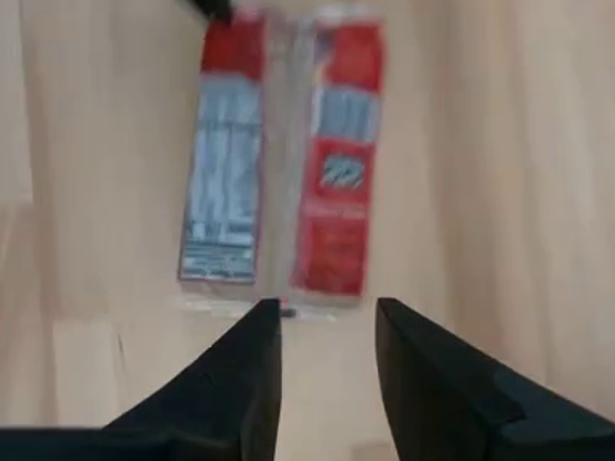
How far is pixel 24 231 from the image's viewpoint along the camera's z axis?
329 millimetres

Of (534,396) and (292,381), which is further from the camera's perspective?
(292,381)

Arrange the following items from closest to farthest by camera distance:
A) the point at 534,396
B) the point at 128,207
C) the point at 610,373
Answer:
the point at 534,396 → the point at 610,373 → the point at 128,207

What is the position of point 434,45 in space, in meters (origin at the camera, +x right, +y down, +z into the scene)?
(0.073, -0.107, 0.304)

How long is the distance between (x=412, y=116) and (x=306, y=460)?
20.6 centimetres

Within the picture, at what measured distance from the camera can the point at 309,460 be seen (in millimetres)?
297

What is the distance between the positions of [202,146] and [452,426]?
0.757 feet

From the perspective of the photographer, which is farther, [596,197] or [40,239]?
[40,239]

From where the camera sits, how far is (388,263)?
0.30 m

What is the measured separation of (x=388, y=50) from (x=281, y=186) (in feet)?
0.34

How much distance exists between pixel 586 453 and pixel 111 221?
0.31m

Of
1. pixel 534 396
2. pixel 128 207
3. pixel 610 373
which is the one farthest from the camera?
pixel 128 207

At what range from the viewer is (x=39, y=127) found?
33.3 cm

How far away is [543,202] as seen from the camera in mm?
291

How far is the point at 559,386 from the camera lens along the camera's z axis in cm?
28.4

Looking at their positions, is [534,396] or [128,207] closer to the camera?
[534,396]

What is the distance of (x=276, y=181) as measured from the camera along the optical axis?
296 mm

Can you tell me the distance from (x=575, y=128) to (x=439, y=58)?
0.276 ft

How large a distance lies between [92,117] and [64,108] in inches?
0.83

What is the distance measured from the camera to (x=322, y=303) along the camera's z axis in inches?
11.84

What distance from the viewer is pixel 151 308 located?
1.032 ft

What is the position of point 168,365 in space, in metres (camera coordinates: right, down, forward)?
(-0.084, 0.082, 0.311)

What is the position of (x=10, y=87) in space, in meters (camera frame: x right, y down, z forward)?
(-0.199, -0.096, 0.338)
